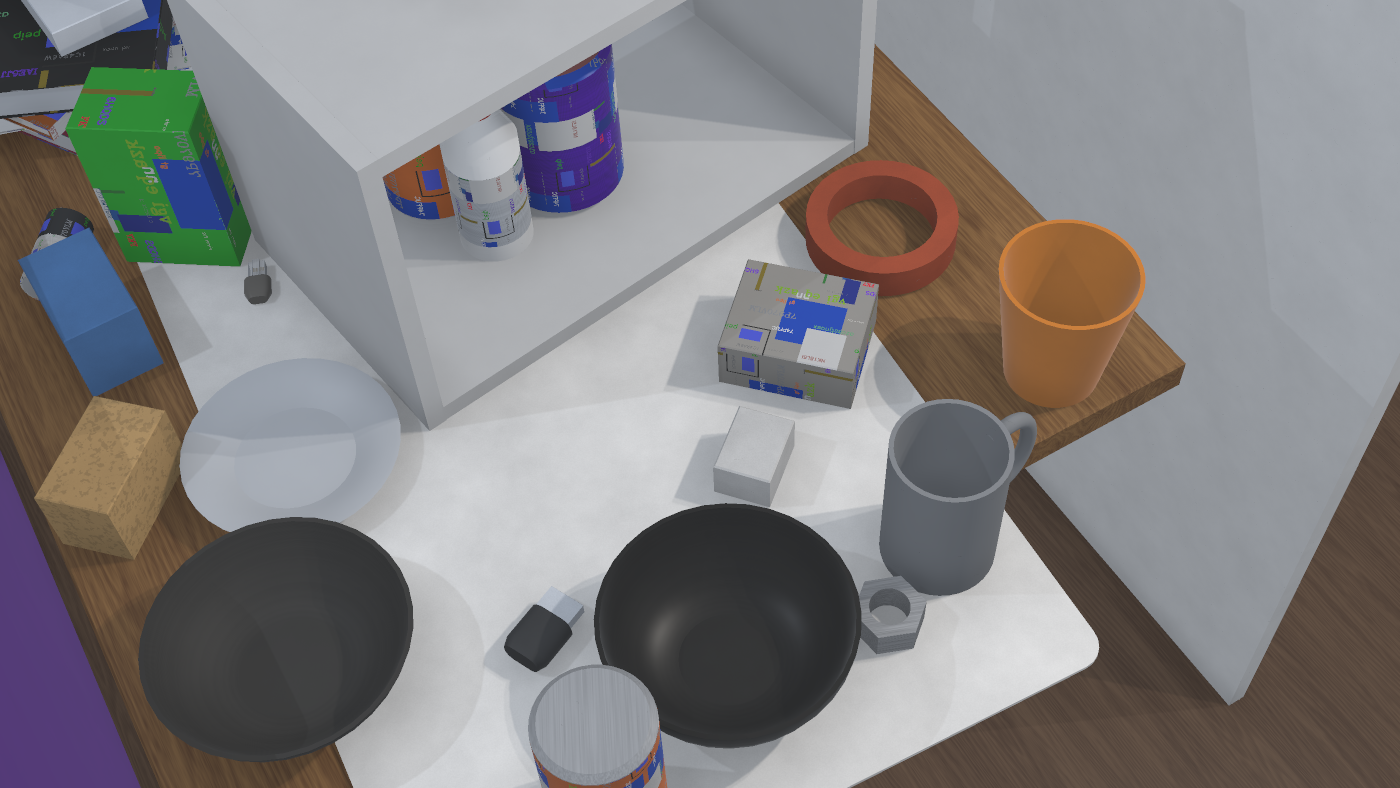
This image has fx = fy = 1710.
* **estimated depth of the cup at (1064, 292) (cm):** 111.8
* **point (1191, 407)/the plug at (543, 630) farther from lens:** point (1191, 407)
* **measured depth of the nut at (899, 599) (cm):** 101.7
